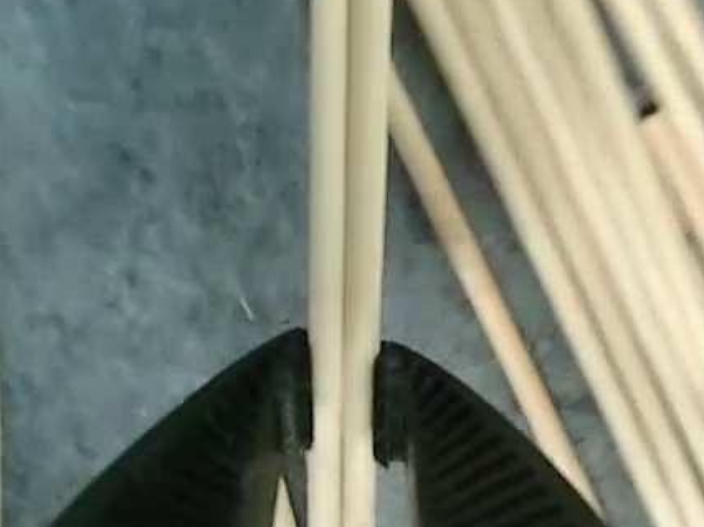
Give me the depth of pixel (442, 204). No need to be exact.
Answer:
14 centimetres
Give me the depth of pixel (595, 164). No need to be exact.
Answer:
14 centimetres
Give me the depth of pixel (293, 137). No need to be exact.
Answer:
14 centimetres
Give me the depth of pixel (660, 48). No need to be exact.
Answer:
13 centimetres
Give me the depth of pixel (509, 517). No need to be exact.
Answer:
9 centimetres
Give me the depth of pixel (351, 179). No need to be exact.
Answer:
12 centimetres
